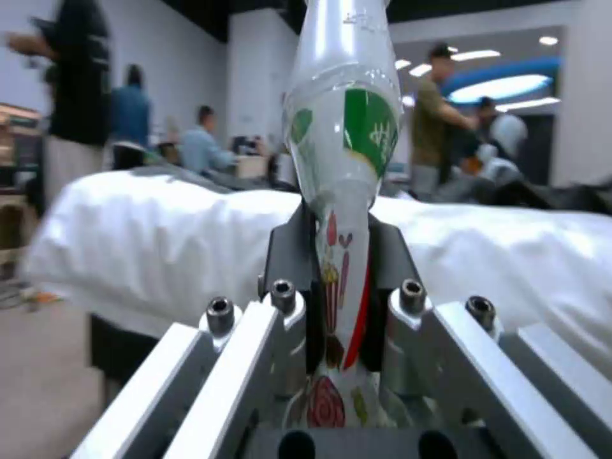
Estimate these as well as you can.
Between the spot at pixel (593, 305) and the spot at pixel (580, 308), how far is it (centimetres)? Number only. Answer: 1.1
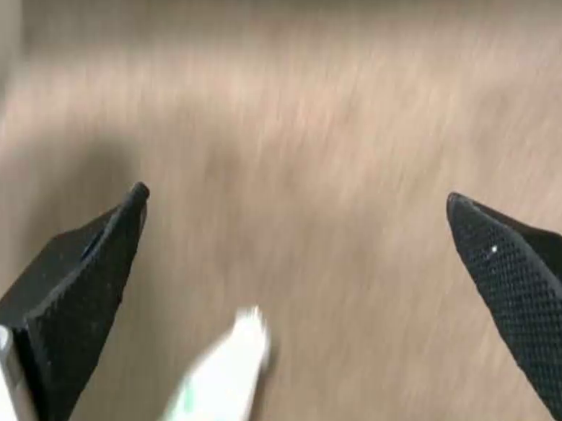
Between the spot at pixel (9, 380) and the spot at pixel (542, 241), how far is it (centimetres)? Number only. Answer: 11.9
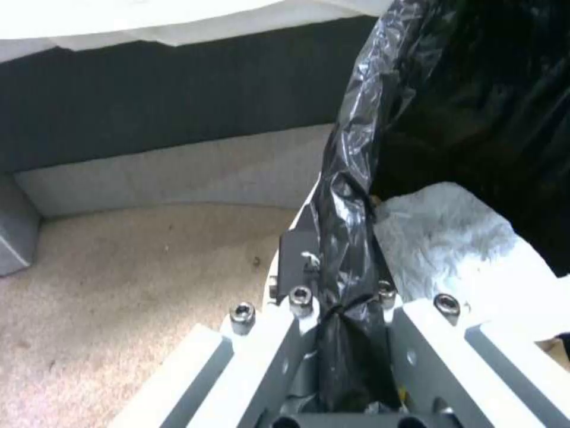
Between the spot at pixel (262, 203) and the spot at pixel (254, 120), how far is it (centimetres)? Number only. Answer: 22.0
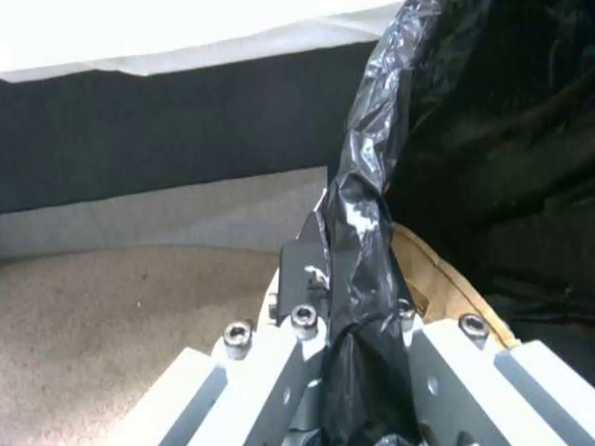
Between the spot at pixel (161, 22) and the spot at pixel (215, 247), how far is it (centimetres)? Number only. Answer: 39.6
